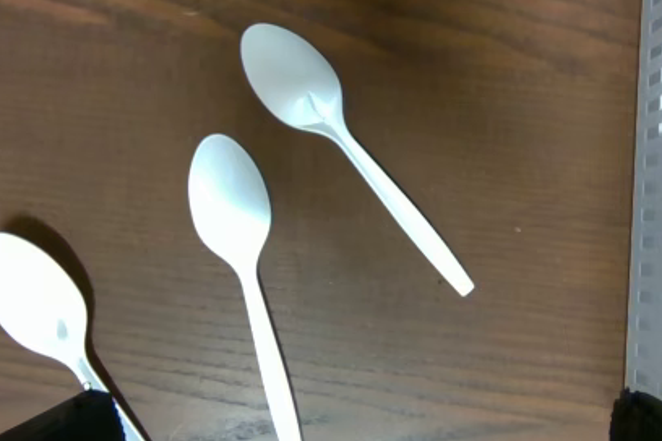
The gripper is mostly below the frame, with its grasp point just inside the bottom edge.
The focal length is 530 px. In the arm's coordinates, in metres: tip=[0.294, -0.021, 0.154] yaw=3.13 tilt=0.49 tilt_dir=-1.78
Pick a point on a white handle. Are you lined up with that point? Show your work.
White handle: at (266, 347)
Spot straight below the gripper: (322, 310)
Gap right in the image ~ -0.028 m
Gap up in the image ~ -0.017 m
Image right, in the arm's axes = (cos(yaw), sin(yaw)) = (cos(3.13), sin(3.13)) = (-1.000, 0.012)
Image up, in the arm's axes = (-sin(yaw), cos(yaw)) = (-0.012, -1.000)
Move = gap right * image right + gap up * image up = -0.028 * (-1.000, 0.012) + (-0.017) * (-0.012, -1.000) = (0.028, 0.017) m
New position = tip + move = (0.294, -0.021) + (0.028, 0.017) = (0.322, -0.004) m
Length of the move = sqrt(0.028**2 + 0.017**2) = 0.033 m
Lined up (within 0.02 m)? 0.033 >= 0.02, so no
